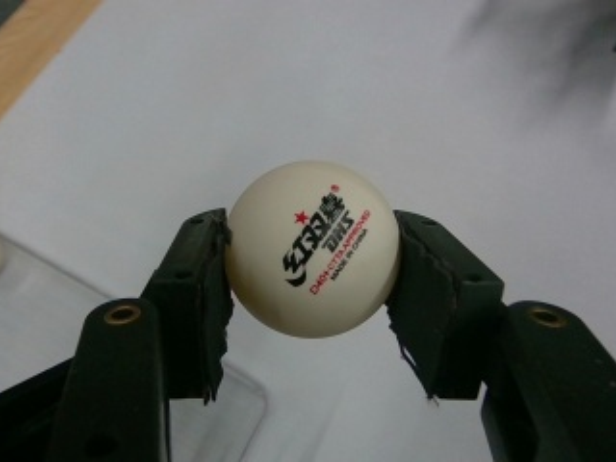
> Out of the spot at pixel [22, 262] and the spot at pixel [395, 89], which one is the farther away?
Comparing the spot at pixel [395, 89] and the spot at pixel [22, 262], the more distant object is the spot at pixel [395, 89].
> which one closer to camera, the spot at pixel [447, 174] or the spot at pixel [76, 307]?
Between the spot at pixel [447, 174] and the spot at pixel [76, 307], the one that comes first in depth is the spot at pixel [76, 307].
> Quick one: depth of the spot at pixel [10, 97]? Measure in m.
The depth of the spot at pixel [10, 97] is 0.365 m.
> distance from camera to the spot at pixel [8, 76]? Measure in m.
Relative to the camera, the spot at pixel [8, 76] sits at a depth of 0.374 m.
> How much distance separates the camera from the spot at pixel [79, 95]? Measure in m.
Seen from the camera, the spot at pixel [79, 95] lies at a depth of 0.343 m.
